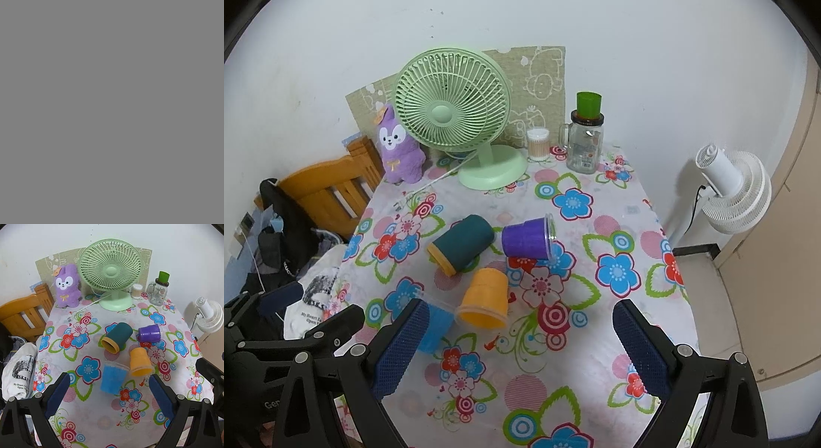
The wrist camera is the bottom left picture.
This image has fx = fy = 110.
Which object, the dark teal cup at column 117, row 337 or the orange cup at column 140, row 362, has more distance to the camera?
Probably the dark teal cup.

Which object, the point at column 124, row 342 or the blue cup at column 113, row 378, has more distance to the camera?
Probably the point at column 124, row 342.

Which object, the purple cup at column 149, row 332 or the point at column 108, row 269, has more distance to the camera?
Probably the purple cup at column 149, row 332.

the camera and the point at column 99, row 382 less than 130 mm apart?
No.

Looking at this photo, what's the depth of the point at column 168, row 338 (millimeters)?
Around 401 mm.

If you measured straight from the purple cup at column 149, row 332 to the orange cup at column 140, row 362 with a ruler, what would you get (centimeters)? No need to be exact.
~12 cm

